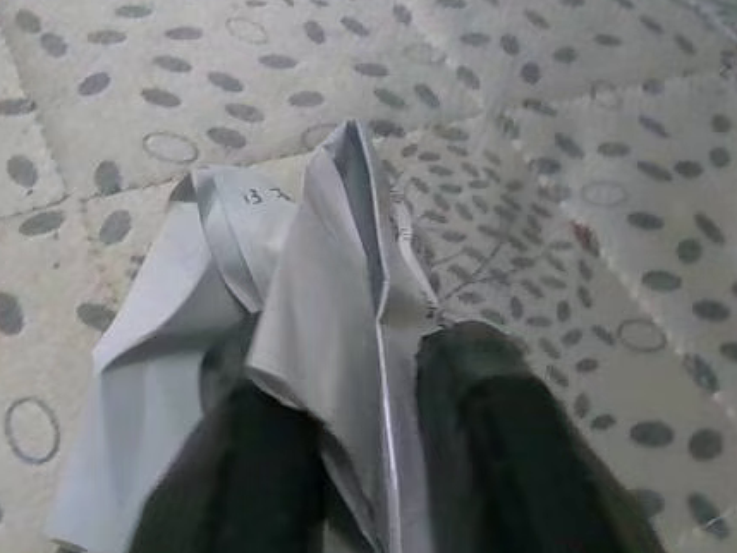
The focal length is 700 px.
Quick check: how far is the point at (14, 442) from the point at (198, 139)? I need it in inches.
2.9

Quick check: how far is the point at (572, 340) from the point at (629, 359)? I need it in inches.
0.5

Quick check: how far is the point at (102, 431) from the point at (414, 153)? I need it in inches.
3.7

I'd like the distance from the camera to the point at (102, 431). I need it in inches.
3.9

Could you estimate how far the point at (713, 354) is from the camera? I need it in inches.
5.8

